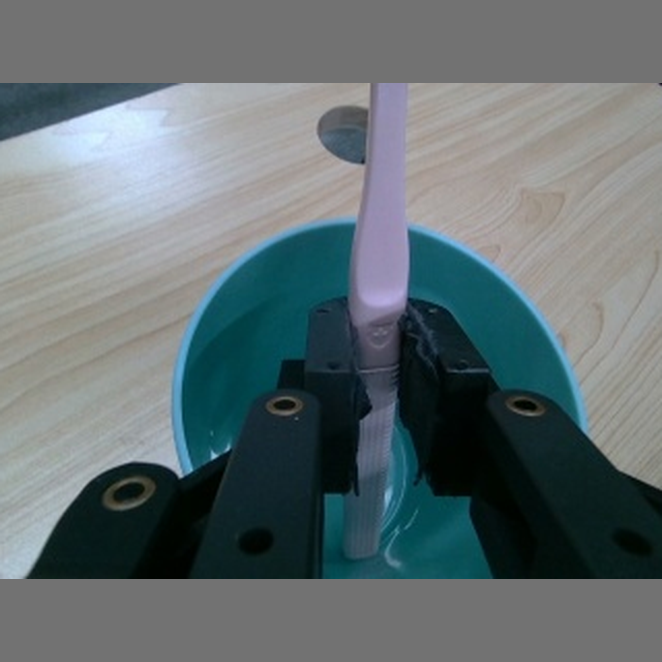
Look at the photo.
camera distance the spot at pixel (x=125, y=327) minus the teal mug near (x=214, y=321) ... 9.1 cm
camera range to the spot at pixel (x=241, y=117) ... 26.5 cm
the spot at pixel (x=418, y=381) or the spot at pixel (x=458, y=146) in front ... the spot at pixel (x=418, y=381)
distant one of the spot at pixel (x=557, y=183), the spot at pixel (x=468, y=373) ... the spot at pixel (x=557, y=183)
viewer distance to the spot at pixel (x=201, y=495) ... 6.8 cm
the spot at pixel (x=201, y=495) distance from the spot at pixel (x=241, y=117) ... 25.1 cm
